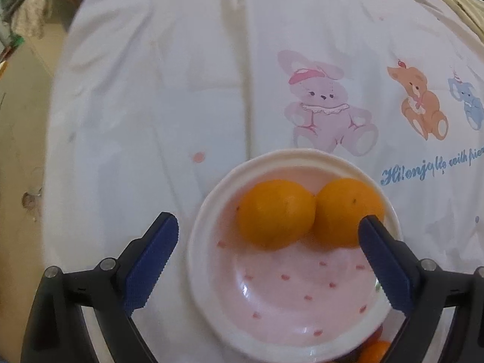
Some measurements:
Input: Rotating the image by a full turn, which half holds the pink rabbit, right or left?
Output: right
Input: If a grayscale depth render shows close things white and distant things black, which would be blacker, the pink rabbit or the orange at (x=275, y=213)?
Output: the pink rabbit
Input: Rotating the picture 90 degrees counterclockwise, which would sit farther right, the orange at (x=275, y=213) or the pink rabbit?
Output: the orange
